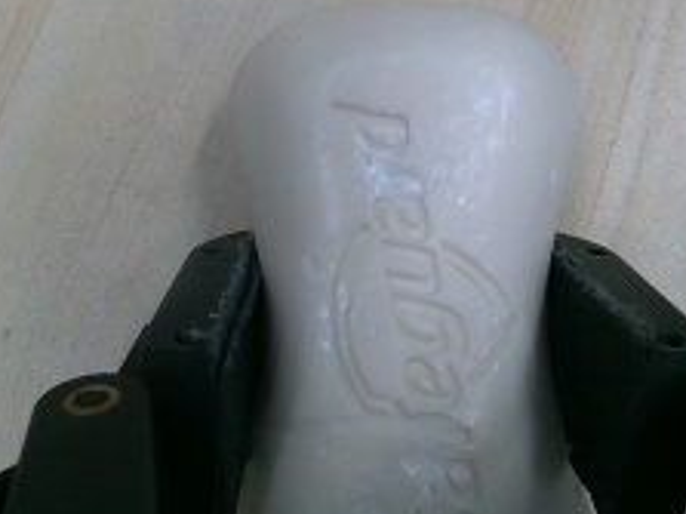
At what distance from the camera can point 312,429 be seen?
0.07 metres

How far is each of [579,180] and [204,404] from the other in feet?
0.26

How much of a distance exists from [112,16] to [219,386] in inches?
3.24

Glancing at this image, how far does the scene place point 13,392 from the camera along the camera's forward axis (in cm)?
11.3

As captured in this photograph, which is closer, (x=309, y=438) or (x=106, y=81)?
(x=309, y=438)

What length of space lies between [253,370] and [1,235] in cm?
6.3

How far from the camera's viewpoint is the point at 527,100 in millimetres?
77

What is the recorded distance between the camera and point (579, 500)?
0.258ft

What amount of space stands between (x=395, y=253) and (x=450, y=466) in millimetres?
23

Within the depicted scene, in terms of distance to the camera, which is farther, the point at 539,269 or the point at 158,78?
the point at 158,78

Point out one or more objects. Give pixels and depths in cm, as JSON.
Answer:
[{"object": "white soap bar", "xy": [410, 321], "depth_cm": 7.1}]

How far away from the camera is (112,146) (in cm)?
11.7

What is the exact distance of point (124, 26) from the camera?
12.0cm

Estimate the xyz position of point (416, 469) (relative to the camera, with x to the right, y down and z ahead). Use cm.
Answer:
(0.8, 2.2, 6.9)

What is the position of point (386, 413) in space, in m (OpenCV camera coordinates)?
(0.004, 0.016, 0.070)

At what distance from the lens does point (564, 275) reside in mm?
82

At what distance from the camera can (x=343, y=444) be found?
70 millimetres
